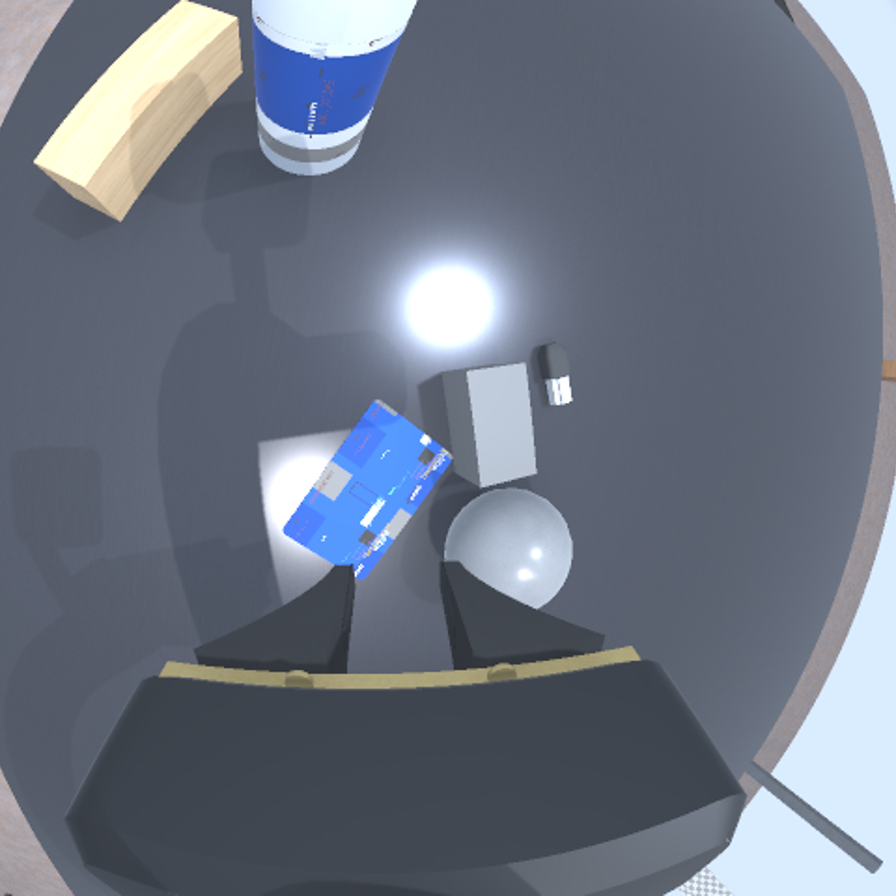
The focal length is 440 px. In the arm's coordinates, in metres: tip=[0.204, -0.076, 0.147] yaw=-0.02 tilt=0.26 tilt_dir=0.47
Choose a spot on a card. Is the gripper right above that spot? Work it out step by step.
Card: pixel (368, 490)
Spot straight below the gripper: (345, 484)
Error right in the image ≈ 0.012 m
Error up in the image ≈ -0.004 m
Image right, in the arm's axes = (cos(yaw), sin(yaw)) = (cos(-0.02), sin(-0.02)) = (1.000, -0.020)
Image up, in the arm's axes = (-sin(yaw), cos(yaw)) = (0.020, 1.000)
Move = error right × image right + error up × image up = 0.012 × (1.000, -0.020) + (-0.004) × (0.020, 1.000) = (0.012, -0.004) m
Goal = tip + move = (0.204, -0.076) + (0.012, -0.004) = (0.216, -0.080) m
Distance to move = √(0.012² + (-0.004)²) = 0.013 m
Lined up (within 0.02 m)? 0.013 < 0.02, so yes
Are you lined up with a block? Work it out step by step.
Block: pixel (490, 422)
Spot straight below the gripper: (345, 484)
Error right in the image ≈ 0.065 m
Error up in the image ≈ 0.032 m
Image right, in the arm's axes = (cos(yaw), sin(yaw)) = (cos(-0.02), sin(-0.02)) = (1.000, -0.020)
Image up, in the arm's axes = (-sin(yaw), cos(yaw)) = (0.020, 1.000)
Move = error right × image right + error up × image up = 0.065 × (1.000, -0.020) + 0.032 × (0.020, 1.000) = (0.066, 0.031) m
Goal = tip + move = (0.204, -0.076) + (0.066, 0.031) = (0.270, -0.045) m
Distance to move = √(0.066² + 0.031²) = 0.073 m
Lined up (within 0.02 m)? 0.073 ≥ 0.02, so no
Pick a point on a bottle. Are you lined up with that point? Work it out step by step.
Bottle: pixel (320, 75)
Spot straight below the gripper: (345, 484)
Error right in the image ≈ -0.017 m
Error up in the image ≈ 0.165 m
Image right, in the arm's axes = (cos(yaw), sin(yaw)) = (cos(-0.02), sin(-0.02)) = (1.000, -0.020)
Image up, in the arm's axes = (-sin(yaw), cos(yaw)) = (0.020, 1.000)
Move = error right × image right + error up × image up = -0.017 × (1.000, -0.020) + 0.165 × (0.020, 1.000) = (-0.014, 0.165) m
Goal = tip + move = (0.204, -0.076) + (-0.014, 0.165) = (0.190, 0.089) m
Distance to move = √((-0.014)² + 0.165²) = 0.166 m
Lined up (within 0.02 m)? 0.166 ≥ 0.02, so no
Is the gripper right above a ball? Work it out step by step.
Ball: pixel (512, 544)
Spot straight below the gripper: (345, 484)
Error right in the image ≈ 0.065 m
Error up in the image ≈ -0.020 m
Image right, in the arm's axes = (cos(yaw), sin(yaw)) = (cos(-0.02), sin(-0.02)) = (1.000, -0.020)
Image up, in the arm's axes = (-sin(yaw), cos(yaw)) = (0.020, 1.000)
Move = error right × image right + error up × image up = 0.065 × (1.000, -0.020) + (-0.020) × (0.020, 1.000) = (0.065, -0.021) m
Goal = tip + move = (0.204, -0.076) + (0.065, -0.021) = (0.269, -0.097) m
Distance to move = √(0.065² + (-0.021)²) = 0.068 m
Lined up (within 0.02 m)? 0.068 ≥ 0.02, so no
